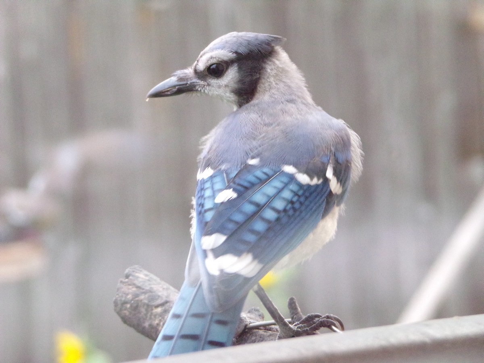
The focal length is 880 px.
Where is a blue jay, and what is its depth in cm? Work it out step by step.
Position in the image: (253, 184)
Edges: (217, 346), (282, 39)
Apparent span = sqrt((282 - 217)**2 + (346 - 39)**2) = 314 px
Physical span ~ 13.9 cm
Distance from the camera = focal length * physical span / apparent span = 880 * 13.9 / 314 = 39.0 cm
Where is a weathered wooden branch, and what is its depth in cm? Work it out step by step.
Position in the image: (159, 302)
Edges: (116, 293), (276, 336)
Apparent span = sqrt((276 - 116)**2 + (336 - 293)**2) = 166 px
Physical span ~ 7.8 cm
Distance from the camera = focal length * physical span / apparent span = 880 * 7.8 / 166 = 41.3 cm
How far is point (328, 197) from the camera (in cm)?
40.0
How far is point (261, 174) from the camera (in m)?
0.378
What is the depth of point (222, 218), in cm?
35.7
